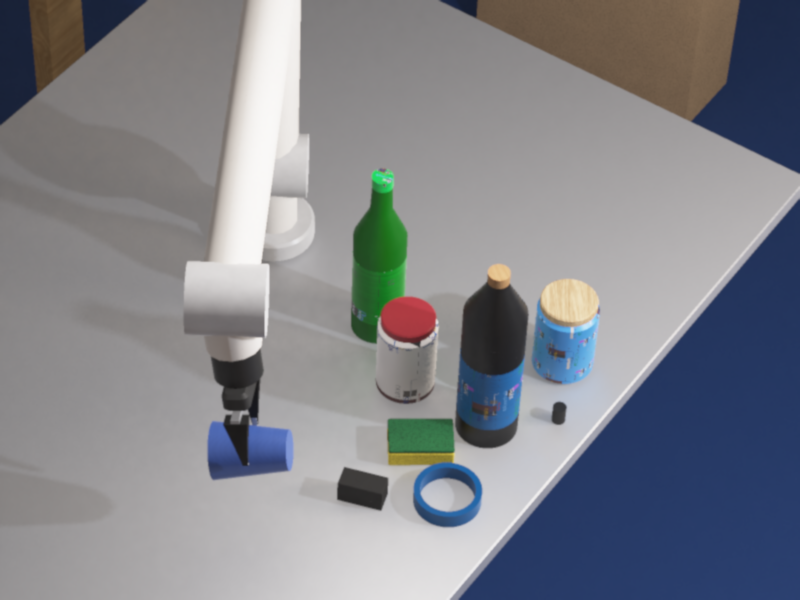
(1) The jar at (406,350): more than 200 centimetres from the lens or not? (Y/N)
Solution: Y
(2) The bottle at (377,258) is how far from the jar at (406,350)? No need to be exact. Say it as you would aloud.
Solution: fourteen centimetres
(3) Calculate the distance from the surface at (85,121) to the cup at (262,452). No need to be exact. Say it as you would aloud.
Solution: eighty-seven centimetres
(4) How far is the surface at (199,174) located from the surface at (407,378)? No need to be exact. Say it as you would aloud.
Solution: fifty-five centimetres
